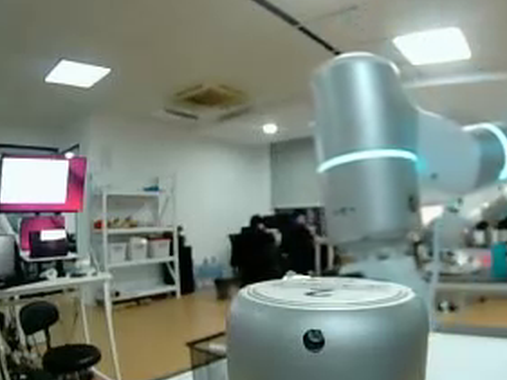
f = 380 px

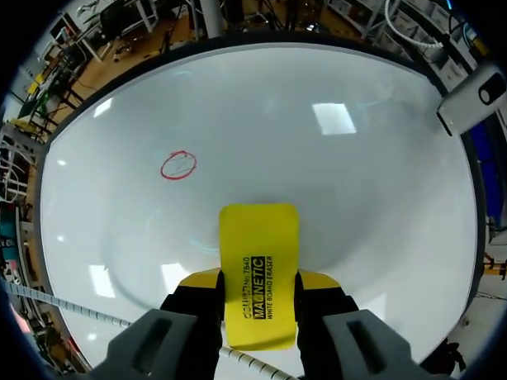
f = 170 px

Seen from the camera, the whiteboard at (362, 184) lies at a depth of 13cm.
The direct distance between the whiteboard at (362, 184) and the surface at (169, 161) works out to 17cm.
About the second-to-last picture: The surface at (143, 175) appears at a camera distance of 537cm.
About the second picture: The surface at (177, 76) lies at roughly 16cm from the camera.
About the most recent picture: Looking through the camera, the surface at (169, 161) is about 14cm away.
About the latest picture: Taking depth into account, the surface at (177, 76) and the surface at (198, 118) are 8cm apart.
